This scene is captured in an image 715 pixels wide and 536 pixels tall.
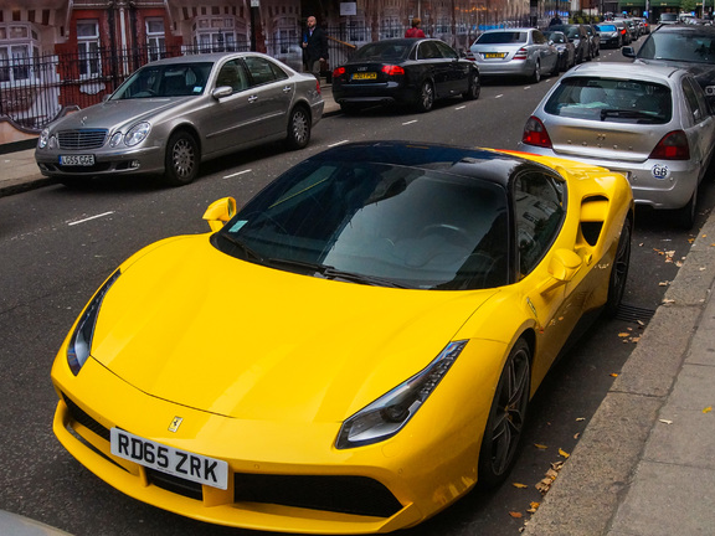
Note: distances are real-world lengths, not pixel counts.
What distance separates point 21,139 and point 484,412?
14.7 meters

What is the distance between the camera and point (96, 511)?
12.8 feet

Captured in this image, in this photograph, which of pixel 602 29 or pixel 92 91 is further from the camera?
pixel 602 29

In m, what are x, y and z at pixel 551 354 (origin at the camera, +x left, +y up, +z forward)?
(-0.96, -0.43, 4.82)

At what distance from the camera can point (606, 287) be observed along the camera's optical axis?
6.05 meters

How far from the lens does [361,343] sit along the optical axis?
3833mm

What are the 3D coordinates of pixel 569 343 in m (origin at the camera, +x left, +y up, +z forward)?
(-1.14, -0.40, 5.24)

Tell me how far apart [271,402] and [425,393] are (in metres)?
0.57

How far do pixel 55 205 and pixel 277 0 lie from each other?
16.3 m

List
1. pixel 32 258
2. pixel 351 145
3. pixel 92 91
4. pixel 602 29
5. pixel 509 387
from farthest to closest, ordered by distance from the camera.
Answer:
1. pixel 602 29
2. pixel 92 91
3. pixel 32 258
4. pixel 351 145
5. pixel 509 387

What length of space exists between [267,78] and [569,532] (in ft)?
36.9

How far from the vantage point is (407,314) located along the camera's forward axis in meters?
4.05

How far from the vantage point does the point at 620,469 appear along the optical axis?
418 cm

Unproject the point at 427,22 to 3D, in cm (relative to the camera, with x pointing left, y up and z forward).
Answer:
(-274, 957, 3786)

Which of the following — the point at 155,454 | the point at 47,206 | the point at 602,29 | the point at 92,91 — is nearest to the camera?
the point at 155,454

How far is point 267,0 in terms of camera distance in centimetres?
2547

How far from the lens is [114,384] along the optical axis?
375 cm

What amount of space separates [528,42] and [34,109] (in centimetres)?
1544

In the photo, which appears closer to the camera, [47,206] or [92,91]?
[47,206]

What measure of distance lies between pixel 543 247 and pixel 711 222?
489 cm

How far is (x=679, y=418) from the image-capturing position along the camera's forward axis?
15.2ft

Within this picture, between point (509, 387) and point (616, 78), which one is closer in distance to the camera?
point (509, 387)

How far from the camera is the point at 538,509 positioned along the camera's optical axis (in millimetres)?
3875
